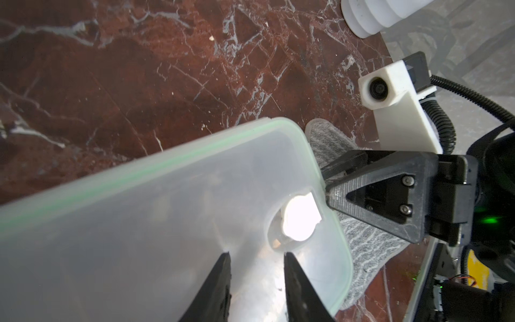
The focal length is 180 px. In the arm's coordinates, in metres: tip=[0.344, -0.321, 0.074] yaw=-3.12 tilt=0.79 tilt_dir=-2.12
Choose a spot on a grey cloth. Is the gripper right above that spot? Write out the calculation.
Grey cloth: at (374, 245)
Spot straight below the gripper: (212, 232)
Gap right in the picture ≈ 0.244 m
Gap up in the picture ≈ -0.040 m
Picture right, in the arm's axes = (cos(yaw), sin(yaw)) = (cos(-3.12), sin(-3.12)) = (-1.000, -0.022)
Picture up, in the arm's axes = (-sin(yaw), cos(yaw)) = (0.022, -1.000)
Move = gap right * picture right + gap up * picture up = 0.244 * (-1.000, -0.022) + (-0.040) * (0.022, -1.000) = (-0.245, 0.035) m
Goal = tip + move = (0.344, -0.321) + (-0.245, 0.035) = (0.099, -0.286) m
Length of the move = sqrt((-0.245)^2 + 0.035^2) = 0.247 m
Lined up (within 0.02 m)? 0.247 >= 0.02, so no
